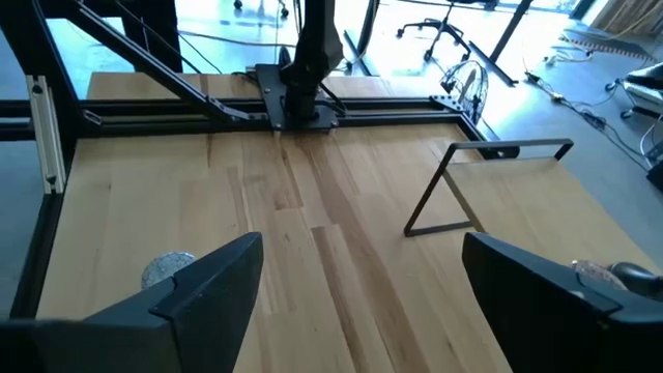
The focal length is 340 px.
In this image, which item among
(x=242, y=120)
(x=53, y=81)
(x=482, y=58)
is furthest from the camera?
(x=482, y=58)

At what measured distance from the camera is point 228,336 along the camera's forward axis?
0.08 meters

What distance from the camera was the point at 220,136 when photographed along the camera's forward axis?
57.7 centimetres

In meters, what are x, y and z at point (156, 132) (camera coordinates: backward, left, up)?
(-0.546, 0.297, 0.090)

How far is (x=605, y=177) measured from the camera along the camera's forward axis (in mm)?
2374

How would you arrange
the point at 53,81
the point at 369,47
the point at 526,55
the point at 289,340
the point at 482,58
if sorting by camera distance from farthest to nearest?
the point at 526,55
the point at 482,58
the point at 369,47
the point at 53,81
the point at 289,340

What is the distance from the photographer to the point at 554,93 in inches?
121.32

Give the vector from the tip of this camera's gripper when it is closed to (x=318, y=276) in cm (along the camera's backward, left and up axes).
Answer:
(-33.5, 3.6, -9.9)

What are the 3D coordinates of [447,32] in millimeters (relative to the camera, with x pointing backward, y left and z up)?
(-3216, -1049, 1489)

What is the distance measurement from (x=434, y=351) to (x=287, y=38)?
2726 mm

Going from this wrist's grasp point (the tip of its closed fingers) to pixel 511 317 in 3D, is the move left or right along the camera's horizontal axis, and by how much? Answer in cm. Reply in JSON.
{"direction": "right", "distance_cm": 3.3}

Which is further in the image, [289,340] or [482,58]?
[482,58]

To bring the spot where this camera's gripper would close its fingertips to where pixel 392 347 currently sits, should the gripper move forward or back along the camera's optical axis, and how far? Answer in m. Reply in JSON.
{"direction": "forward", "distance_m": 0.293}

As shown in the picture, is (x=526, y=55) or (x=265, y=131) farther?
(x=526, y=55)

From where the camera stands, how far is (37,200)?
1.522 ft

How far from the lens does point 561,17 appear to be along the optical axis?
15.368ft

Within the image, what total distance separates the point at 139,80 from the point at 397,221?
1.768ft

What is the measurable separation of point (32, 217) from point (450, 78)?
5.771 ft

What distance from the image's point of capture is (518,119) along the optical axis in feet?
8.71

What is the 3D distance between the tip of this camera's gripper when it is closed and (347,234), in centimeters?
39.3

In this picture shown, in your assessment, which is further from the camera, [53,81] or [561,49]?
[561,49]

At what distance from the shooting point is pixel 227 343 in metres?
0.08

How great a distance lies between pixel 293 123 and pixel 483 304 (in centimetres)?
54.8

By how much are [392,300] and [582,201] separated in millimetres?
278

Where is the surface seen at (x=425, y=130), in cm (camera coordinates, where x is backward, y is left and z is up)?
(-71.8, -18.7, 12.2)

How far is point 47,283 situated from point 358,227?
0.39m

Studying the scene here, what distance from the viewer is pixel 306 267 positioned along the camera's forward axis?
1.472 ft
